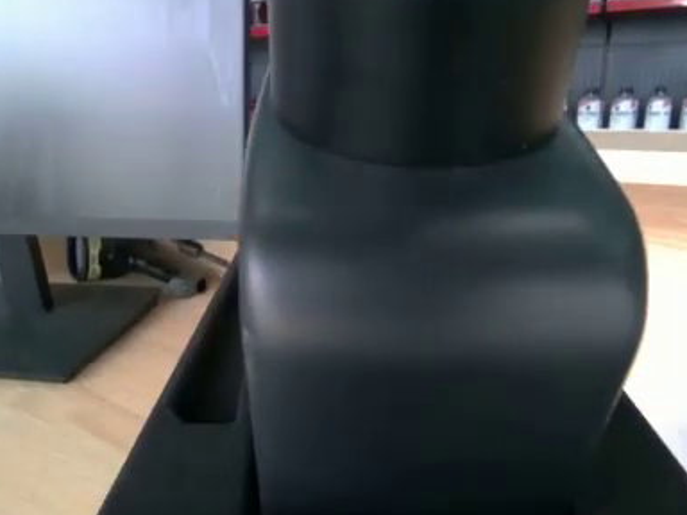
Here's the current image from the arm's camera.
* **depth at the spot at x=115, y=383:** 476mm
* **the spot at x=59, y=151 distance from lens:** 512mm
* **the spot at x=151, y=367 distance from viewpoint:** 500mm
